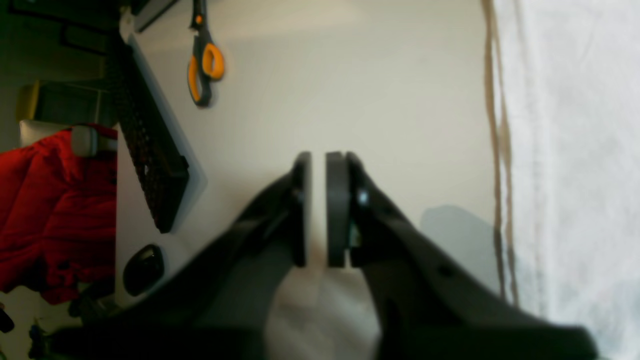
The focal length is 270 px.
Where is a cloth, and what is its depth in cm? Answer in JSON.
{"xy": [58, 185], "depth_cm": 86.0}
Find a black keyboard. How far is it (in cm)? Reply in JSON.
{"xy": [161, 164], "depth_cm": 37.2}
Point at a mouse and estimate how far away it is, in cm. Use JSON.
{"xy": [145, 265], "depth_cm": 43.4}
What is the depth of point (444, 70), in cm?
18.0
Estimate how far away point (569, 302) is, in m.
0.14
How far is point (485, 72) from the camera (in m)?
0.17
